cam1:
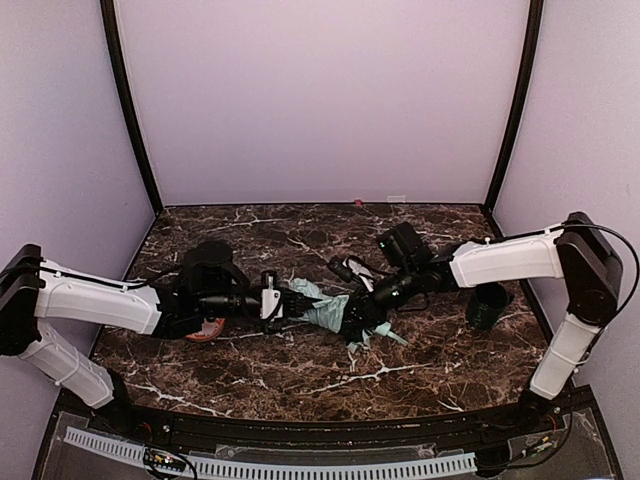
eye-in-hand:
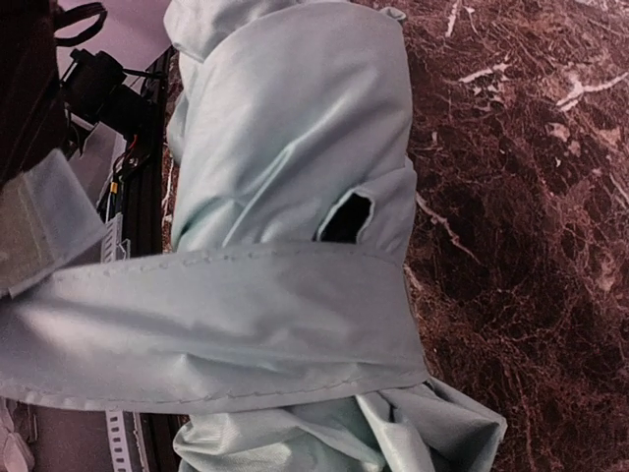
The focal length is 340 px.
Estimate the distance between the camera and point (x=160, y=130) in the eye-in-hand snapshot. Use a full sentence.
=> The distance between the lens and point (x=160, y=130) in the eye-in-hand snapshot is 40.9 cm.
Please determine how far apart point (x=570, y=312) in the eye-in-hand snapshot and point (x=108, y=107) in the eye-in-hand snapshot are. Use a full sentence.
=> Measured point to point, point (x=570, y=312) in the eye-in-hand snapshot and point (x=108, y=107) in the eye-in-hand snapshot are 51.8 cm apart.
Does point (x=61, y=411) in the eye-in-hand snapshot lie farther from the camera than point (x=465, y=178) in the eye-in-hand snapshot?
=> yes
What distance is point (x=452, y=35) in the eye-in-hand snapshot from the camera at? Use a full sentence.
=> By my estimate, point (x=452, y=35) in the eye-in-hand snapshot is 22.0 cm from the camera.
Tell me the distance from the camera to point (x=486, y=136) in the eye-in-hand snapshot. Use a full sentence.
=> The z-distance from the camera to point (x=486, y=136) in the eye-in-hand snapshot is 18.3 cm.
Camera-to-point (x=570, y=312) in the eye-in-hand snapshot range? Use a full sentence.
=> Point (x=570, y=312) in the eye-in-hand snapshot lies at roughly 12.9 cm from the camera.
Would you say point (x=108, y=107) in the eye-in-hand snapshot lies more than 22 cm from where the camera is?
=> yes
